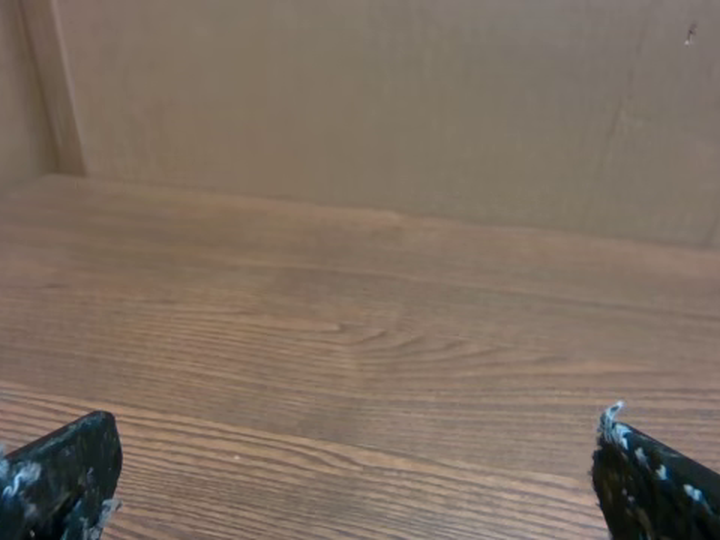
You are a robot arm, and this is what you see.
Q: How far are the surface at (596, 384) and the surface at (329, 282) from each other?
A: 0.245 m
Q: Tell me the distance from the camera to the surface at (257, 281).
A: 0.466 m
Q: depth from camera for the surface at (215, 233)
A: 0.552 m
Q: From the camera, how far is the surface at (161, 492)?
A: 0.270 m
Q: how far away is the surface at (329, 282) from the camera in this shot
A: 0.472 m
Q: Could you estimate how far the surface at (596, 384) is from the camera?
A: 0.362 m
